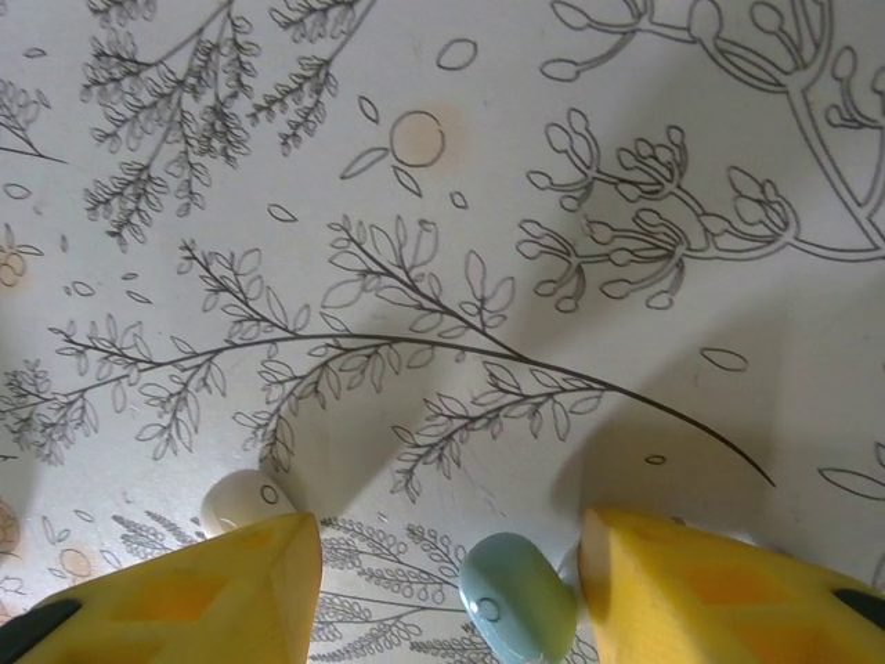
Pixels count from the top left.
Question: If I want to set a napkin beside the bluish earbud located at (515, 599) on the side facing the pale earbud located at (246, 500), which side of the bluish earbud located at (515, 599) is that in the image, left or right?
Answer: left

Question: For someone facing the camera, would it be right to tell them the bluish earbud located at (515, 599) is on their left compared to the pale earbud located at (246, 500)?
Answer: yes

